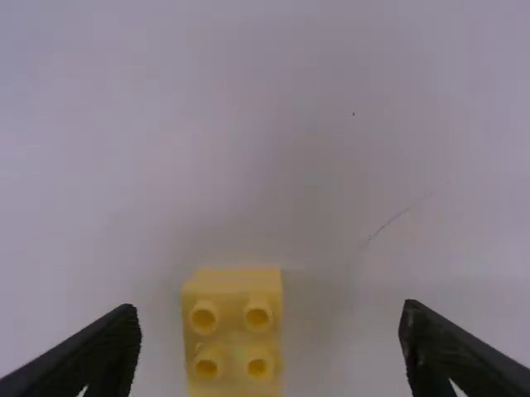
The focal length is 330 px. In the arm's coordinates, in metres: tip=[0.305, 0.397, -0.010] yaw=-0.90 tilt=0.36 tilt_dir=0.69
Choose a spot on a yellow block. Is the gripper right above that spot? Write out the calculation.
Yellow block: at (233, 327)
Where the gripper would land: (268, 321)
Error right in the picture ≈ -0.010 m
Error up in the picture ≈ 0.000 m
Picture right, in the arm's axes = (cos(yaw), sin(yaw)) = (cos(-0.90), sin(-0.90)) = (0.622, -0.783)
Picture up, in the arm's axes = (-sin(yaw), cos(yaw)) = (0.783, 0.622)
Move = error right × picture right + error up × picture up = -0.010 × (0.622, -0.783) + 0.000 × (0.783, 0.622) = (-0.006, 0.008) m
Goal = tip + move = (0.305, 0.397) + (-0.006, 0.008) = (0.299, 0.405) m
Length of the move = √((-0.006)² + 0.008²) = 0.010 m
Lined up (within 0.02 m)? 0.010 < 0.02, so yes
